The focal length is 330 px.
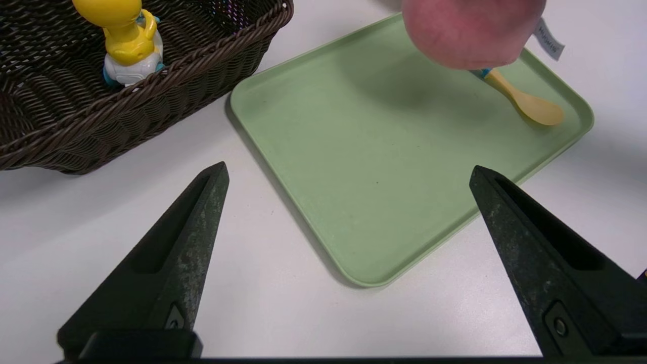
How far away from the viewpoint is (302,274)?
303 millimetres

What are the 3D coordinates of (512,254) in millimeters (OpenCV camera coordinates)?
(56, 21, 95)

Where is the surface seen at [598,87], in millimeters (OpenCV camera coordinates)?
(367, -129, 430)

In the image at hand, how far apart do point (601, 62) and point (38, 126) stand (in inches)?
27.51

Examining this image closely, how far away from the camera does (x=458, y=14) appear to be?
28.9 centimetres

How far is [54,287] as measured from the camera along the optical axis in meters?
0.281

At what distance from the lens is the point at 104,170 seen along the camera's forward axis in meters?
0.329

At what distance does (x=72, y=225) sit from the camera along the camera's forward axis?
30.4 centimetres

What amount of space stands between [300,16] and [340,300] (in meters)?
0.364

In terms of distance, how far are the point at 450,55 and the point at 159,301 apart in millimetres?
326

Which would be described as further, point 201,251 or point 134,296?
point 201,251

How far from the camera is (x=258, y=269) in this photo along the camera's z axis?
302mm

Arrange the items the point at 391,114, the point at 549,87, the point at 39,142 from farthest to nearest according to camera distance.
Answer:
the point at 549,87 > the point at 391,114 > the point at 39,142

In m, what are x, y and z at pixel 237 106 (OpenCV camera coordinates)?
(-0.097, -0.087, 0.368)

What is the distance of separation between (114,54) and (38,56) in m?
0.121

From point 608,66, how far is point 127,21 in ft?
1.941

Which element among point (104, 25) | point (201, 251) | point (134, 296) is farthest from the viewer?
point (104, 25)

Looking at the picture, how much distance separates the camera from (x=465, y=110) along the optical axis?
0.394m

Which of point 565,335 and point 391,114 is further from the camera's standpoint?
point 391,114

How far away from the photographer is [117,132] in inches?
11.49

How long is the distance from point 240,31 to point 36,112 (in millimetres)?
239

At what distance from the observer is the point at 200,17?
40.7cm

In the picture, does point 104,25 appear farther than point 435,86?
No
